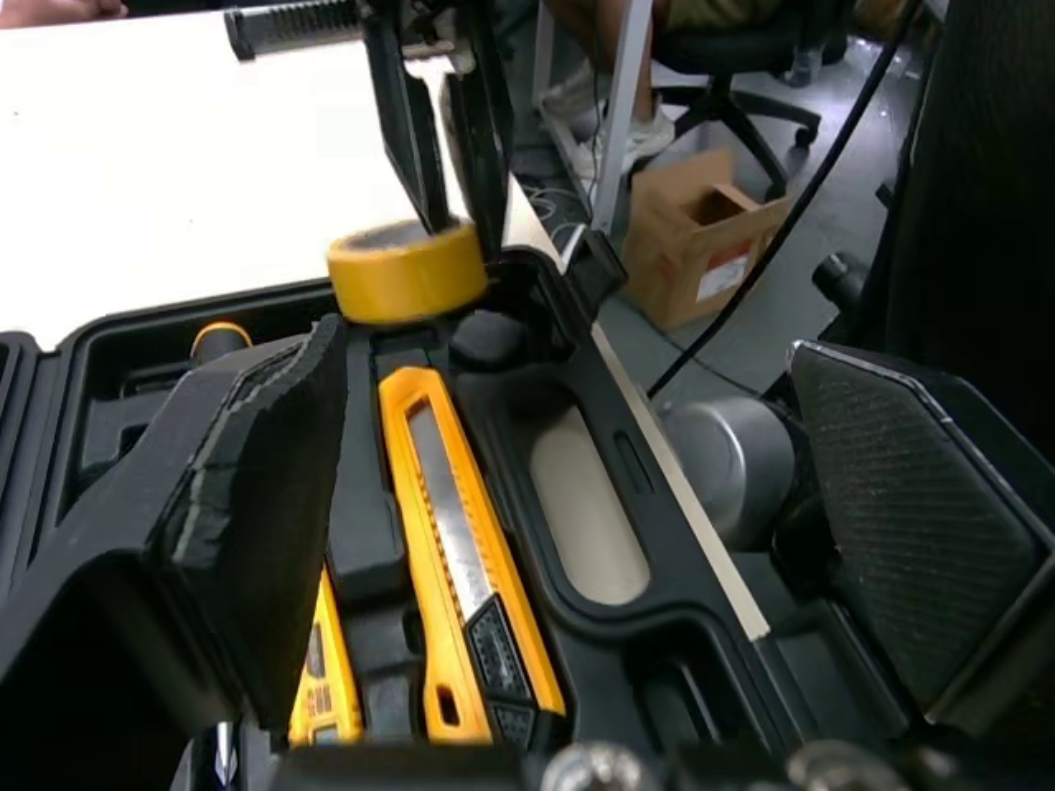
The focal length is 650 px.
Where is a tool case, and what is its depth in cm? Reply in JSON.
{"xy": [661, 671], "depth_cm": 18.4}
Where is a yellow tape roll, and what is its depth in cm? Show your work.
Pixel: (393, 272)
Opposite edges: (334, 288), (480, 254)
Size in pixels = √((480 − 334)² + (288 − 254)²) = 150 px
Physical size ≈ 4.8 cm
Depth = focal length × physical size ÷ size in pixels = 650 × 4.8 ÷ 150 = 20.8 cm
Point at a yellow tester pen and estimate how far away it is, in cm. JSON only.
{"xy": [492, 691], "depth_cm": 16.8}
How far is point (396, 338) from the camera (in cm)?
26.0
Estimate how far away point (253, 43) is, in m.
0.20
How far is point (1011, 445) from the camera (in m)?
0.07
